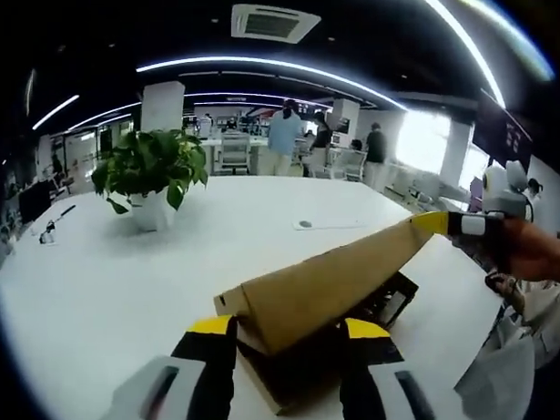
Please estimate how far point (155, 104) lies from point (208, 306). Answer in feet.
18.6 feet
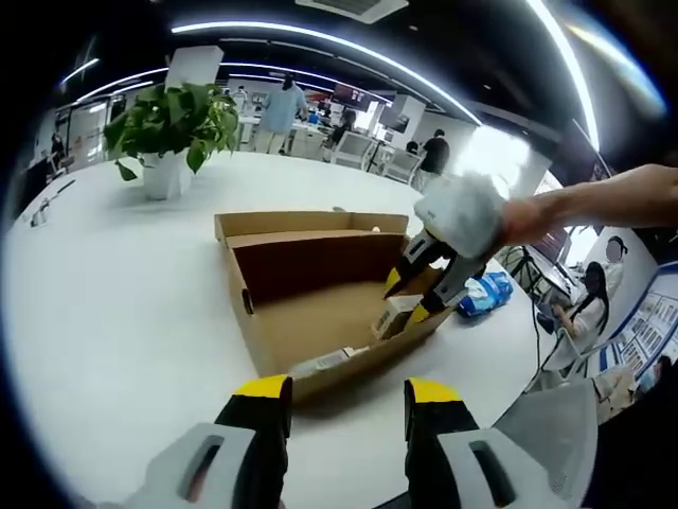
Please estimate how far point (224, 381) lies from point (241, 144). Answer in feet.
11.8 feet
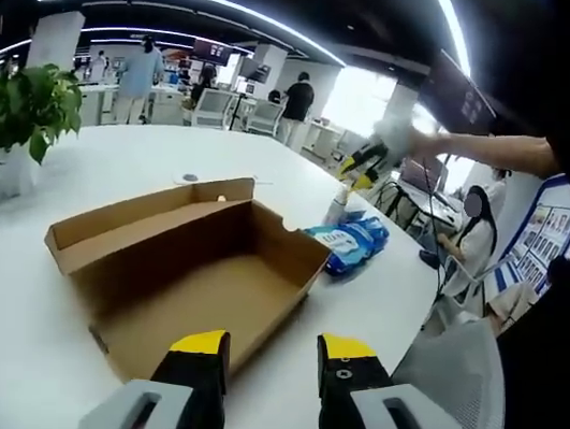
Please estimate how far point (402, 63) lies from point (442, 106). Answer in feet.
11.9 feet
